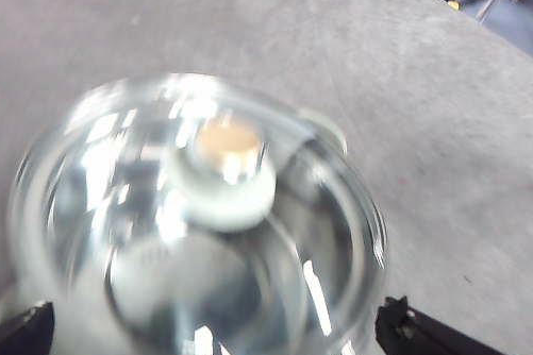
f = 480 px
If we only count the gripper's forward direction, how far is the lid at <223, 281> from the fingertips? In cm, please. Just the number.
26.3
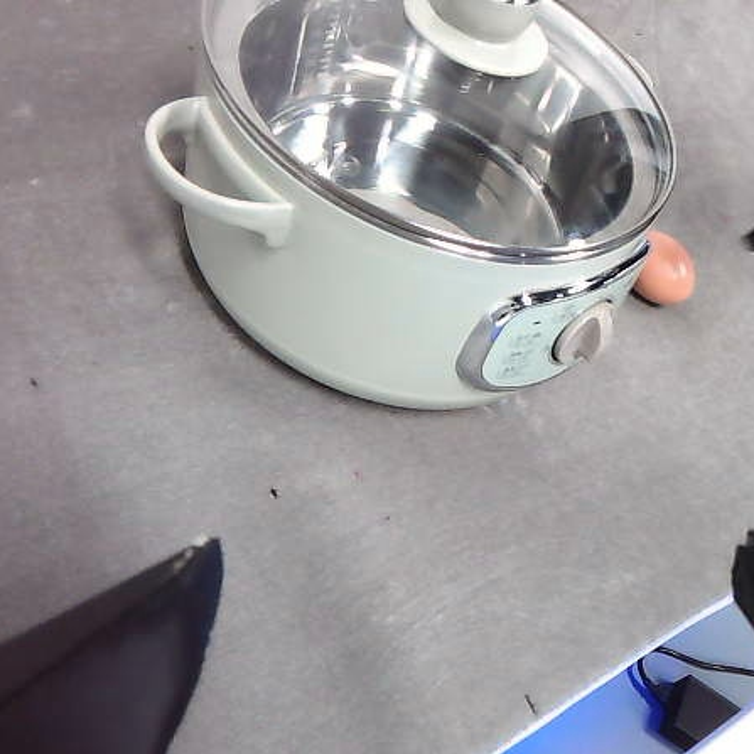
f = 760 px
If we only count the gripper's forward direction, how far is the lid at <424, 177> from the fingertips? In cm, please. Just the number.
40.4
